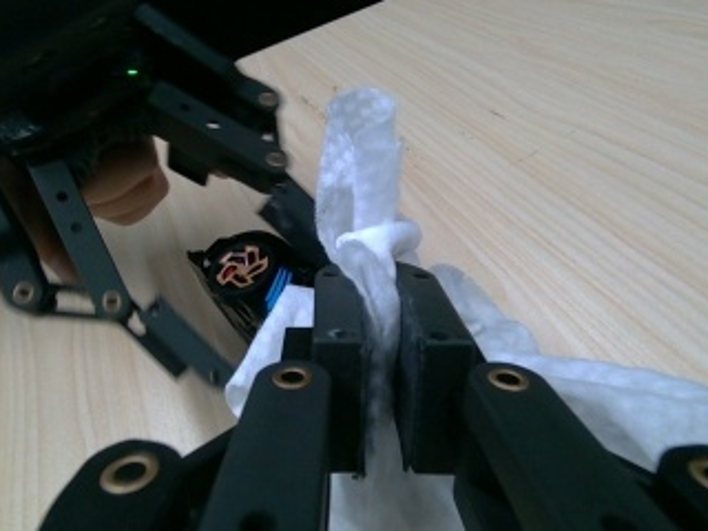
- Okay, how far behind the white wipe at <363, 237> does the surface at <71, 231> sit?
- Approximately 3.4 cm
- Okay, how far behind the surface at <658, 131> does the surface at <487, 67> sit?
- Approximately 7.5 cm
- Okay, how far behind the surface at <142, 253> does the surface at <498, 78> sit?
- Approximately 5.9 cm
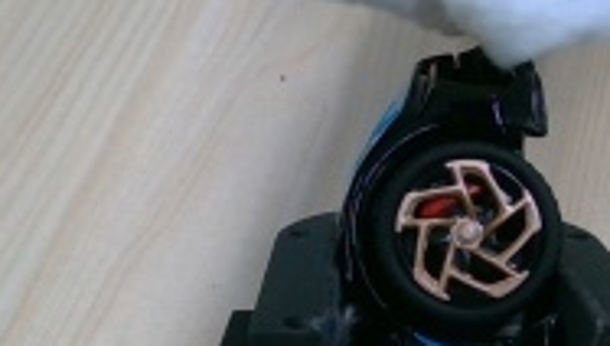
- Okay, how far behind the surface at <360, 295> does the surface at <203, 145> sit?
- Approximately 12.0 cm
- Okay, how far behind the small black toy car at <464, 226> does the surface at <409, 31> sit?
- Approximately 13.1 cm
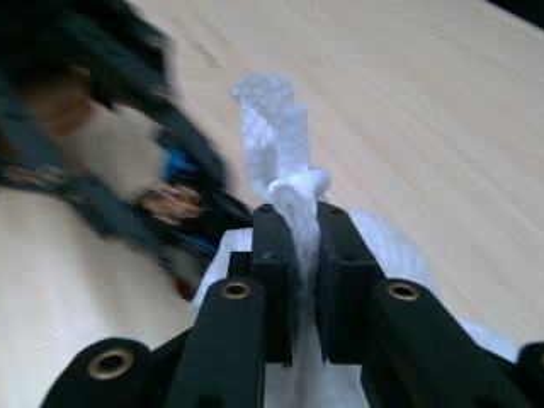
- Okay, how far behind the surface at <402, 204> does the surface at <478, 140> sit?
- Approximately 4.3 cm
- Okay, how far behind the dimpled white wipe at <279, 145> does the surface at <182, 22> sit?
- Approximately 25.1 cm
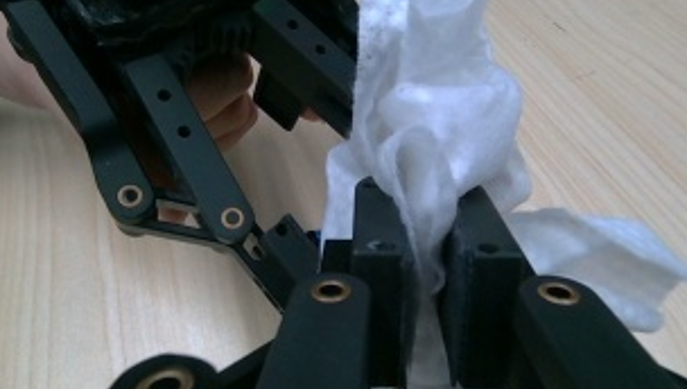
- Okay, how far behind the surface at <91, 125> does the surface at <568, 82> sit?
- Approximately 14.2 cm
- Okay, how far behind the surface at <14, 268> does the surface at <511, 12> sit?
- Approximately 9.7 cm
